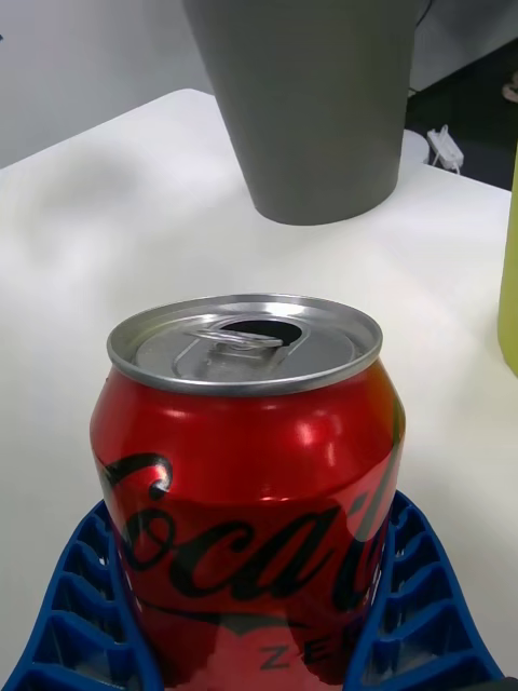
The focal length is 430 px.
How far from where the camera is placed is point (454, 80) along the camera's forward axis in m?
2.53

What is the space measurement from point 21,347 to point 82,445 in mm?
151

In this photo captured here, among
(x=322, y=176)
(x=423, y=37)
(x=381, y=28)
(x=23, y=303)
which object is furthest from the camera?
(x=423, y=37)

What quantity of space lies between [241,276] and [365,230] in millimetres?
128

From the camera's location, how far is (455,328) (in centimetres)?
30.2

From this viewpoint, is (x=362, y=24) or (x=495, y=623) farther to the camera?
(x=362, y=24)

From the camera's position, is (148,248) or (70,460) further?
(148,248)

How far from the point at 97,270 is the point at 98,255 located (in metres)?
0.03

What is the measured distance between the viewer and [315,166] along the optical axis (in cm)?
38.2

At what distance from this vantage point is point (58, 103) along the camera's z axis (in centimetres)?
126.0

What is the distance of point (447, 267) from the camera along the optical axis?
347 millimetres

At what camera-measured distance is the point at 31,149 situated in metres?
1.27

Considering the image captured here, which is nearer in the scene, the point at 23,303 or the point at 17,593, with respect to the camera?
the point at 17,593

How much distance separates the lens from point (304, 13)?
0.29 m

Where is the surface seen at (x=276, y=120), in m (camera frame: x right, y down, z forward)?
(0.019, -0.194, 0.357)

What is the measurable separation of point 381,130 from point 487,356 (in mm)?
223

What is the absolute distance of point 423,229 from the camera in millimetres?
387

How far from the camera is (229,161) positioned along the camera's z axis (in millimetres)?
590

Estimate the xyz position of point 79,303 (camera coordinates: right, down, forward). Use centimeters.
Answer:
(-17.6, -4.5, 42.5)

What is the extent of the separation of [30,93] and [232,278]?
47.76 inches

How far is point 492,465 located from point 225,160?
0.52 m

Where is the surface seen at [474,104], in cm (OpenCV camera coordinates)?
(118.0, -131.6, 225.2)

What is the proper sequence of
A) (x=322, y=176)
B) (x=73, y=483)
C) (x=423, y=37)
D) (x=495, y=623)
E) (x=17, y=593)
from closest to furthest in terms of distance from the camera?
(x=495, y=623) < (x=17, y=593) < (x=73, y=483) < (x=322, y=176) < (x=423, y=37)
